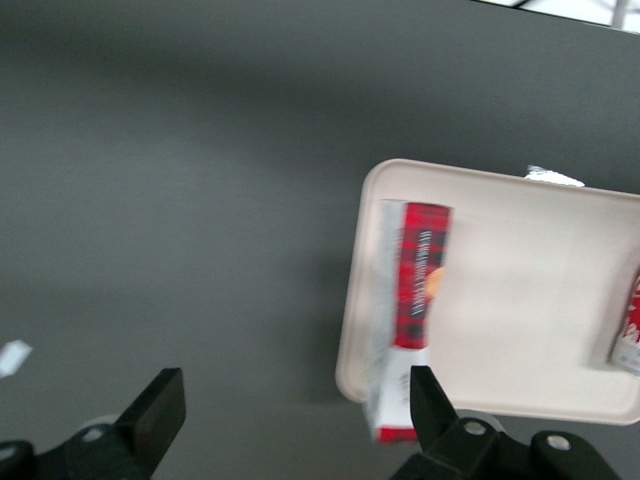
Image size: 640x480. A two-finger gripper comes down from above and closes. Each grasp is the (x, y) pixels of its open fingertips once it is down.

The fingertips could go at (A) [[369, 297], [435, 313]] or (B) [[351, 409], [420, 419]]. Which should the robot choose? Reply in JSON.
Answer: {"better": "A", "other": "off_balance"}

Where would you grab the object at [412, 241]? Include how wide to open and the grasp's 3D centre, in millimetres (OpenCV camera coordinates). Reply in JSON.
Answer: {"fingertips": [[364, 315], [438, 323]], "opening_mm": 69, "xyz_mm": [71, 67, 349]}

